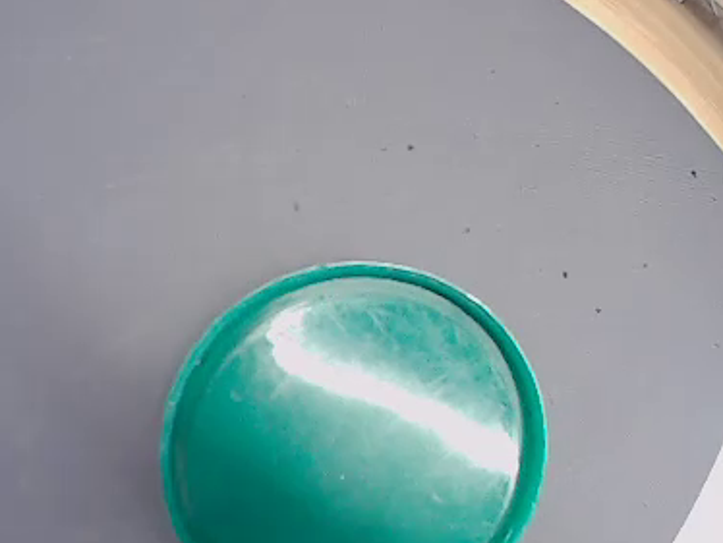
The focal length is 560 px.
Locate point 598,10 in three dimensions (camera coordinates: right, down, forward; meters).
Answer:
(0.089, -0.100, 0.146)

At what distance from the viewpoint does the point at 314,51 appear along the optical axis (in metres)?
0.131

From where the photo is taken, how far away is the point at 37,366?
0.111 meters

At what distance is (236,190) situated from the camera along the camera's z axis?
123mm

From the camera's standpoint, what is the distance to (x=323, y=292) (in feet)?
0.382

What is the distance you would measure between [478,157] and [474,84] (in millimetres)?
23

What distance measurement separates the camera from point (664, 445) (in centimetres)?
12.3

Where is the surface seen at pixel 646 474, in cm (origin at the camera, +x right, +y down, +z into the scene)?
(8.2, 5.4, 12.1)

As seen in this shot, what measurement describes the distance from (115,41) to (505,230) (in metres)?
0.120

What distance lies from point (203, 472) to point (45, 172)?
0.088 meters

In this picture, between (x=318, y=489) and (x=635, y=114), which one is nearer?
(x=318, y=489)

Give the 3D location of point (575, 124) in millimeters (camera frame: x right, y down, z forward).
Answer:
(61, -43, 135)

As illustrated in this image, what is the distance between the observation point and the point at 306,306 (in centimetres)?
11.6

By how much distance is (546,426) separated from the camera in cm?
11.4

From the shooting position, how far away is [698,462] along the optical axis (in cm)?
12.3

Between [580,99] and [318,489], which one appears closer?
[318,489]

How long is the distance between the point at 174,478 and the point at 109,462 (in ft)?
0.062

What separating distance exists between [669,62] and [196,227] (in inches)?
7.01

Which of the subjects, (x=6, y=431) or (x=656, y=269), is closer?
(x=6, y=431)

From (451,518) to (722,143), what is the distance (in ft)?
0.547

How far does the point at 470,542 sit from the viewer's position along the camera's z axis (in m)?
0.110
